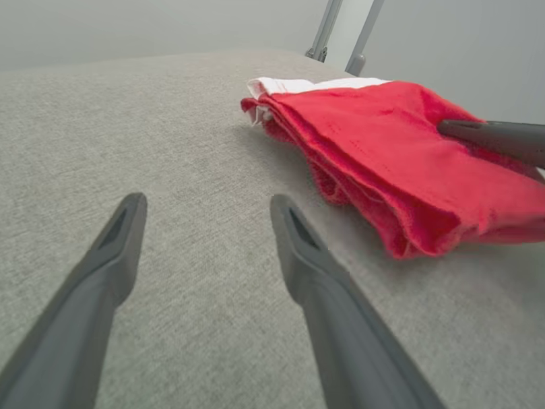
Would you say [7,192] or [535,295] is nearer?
[7,192]

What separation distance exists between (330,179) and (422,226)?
0.185ft

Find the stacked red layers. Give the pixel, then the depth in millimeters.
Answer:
(395, 156), 208 millimeters

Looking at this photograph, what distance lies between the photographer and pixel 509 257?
234 millimetres

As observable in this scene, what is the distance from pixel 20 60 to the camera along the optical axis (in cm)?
48.6

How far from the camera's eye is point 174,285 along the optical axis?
13.9 cm

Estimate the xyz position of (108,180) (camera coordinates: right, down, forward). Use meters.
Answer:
(-0.089, -0.013, 0.169)

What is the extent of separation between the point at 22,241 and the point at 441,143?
0.25 meters

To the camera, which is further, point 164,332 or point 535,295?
point 535,295

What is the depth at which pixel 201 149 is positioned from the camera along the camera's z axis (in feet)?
0.71

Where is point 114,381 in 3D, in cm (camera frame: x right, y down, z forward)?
(-5.3, 6.0, 10.7)

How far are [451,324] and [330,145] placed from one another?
0.11m

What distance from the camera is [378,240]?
0.21 m

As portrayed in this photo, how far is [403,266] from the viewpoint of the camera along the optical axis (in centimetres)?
19.9

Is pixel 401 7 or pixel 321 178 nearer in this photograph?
pixel 321 178

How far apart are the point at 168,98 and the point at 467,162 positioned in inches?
8.73

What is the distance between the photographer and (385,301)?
0.579 ft

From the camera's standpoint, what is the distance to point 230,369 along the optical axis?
12.5 centimetres
